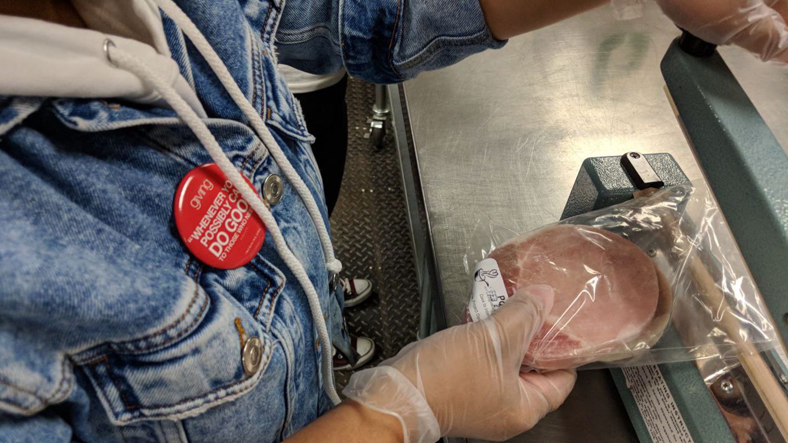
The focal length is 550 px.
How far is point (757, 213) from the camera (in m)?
0.306
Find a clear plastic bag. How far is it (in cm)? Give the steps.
Position in the image: (627, 283)
Edges: (469, 273), (759, 295)
Apparent size = sqrt((759 - 469)^2 + (295 - 273)^2) = 291 px
Actual size ≈ 25.3 cm
Depth = focal length * actual size / apparent size = 550 * 25.3 / 291 = 47.8 cm
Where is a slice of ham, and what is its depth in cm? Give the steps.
Position in the image: (585, 294)
Edges: (510, 240), (655, 341)
Apparent size = sqrt((655 - 510)^2 + (341 - 240)^2) = 177 px
Actual size ≈ 15.4 cm
Depth = focal length * actual size / apparent size = 550 * 15.4 / 177 = 47.9 cm
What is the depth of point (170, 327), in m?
0.305
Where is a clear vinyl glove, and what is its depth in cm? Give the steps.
Position in the image: (469, 377)
Edges: (347, 396), (573, 371)
Apparent size = sqrt((573 - 347)^2 + (396 - 371)^2) = 227 px
Actual size ≈ 18.3 cm
Depth = focal length * actual size / apparent size = 550 * 18.3 / 227 = 44.3 cm
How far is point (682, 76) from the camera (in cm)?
35.9
